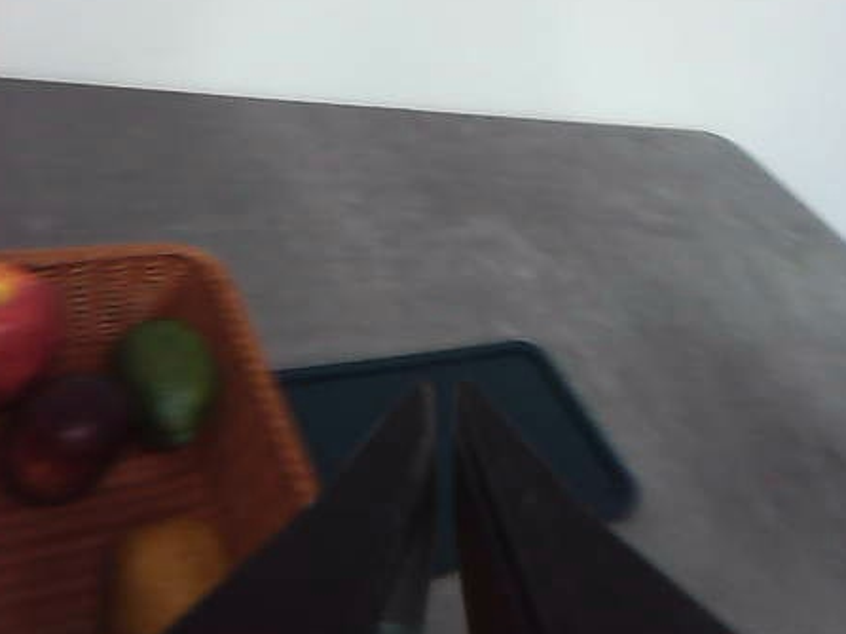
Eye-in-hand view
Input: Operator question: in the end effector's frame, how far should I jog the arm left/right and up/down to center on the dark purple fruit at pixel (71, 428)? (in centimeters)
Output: Left: 18.6 centimeters / down: 18.5 centimeters
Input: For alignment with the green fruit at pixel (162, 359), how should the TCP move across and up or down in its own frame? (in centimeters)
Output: Left: 16.0 centimeters / down: 18.3 centimeters
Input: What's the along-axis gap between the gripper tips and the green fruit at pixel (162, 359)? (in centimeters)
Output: Approximately 31.8 centimeters
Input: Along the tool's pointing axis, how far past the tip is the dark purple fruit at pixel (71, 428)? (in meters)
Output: Approximately 0.257 meters
